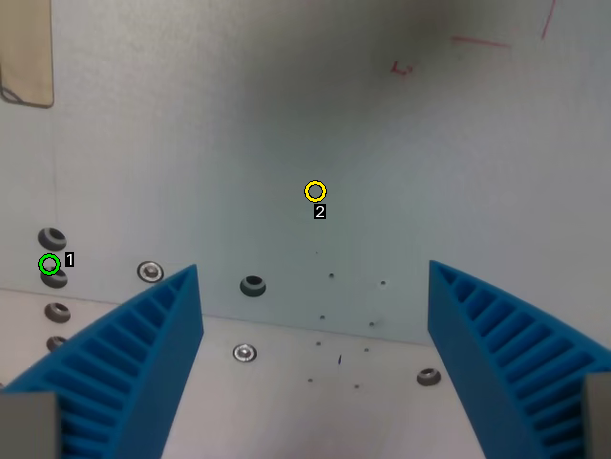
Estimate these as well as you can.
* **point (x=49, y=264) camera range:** 16 inches
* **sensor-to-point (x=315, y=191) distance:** 15 inches
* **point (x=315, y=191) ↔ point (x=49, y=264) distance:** 7 inches
